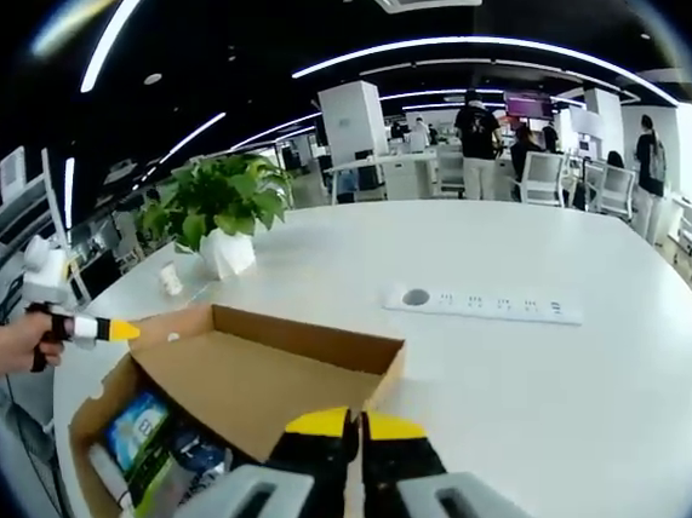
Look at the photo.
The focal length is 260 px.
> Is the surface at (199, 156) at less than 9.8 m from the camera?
yes
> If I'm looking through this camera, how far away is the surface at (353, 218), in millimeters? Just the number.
809
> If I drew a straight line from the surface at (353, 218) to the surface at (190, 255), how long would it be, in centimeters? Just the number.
67.0
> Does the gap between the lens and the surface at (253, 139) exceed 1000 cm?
no
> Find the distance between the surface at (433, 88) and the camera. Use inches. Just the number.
198.2
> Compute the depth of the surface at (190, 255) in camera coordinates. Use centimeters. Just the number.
90.7
